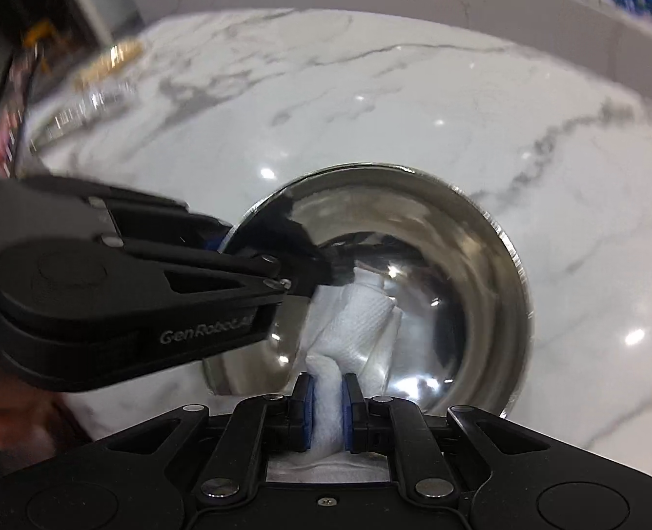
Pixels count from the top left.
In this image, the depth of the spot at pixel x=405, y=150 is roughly 27 cm.
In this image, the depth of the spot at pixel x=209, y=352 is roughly 9 cm.
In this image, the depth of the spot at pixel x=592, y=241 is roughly 21 cm.
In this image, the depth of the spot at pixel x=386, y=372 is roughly 13 cm.
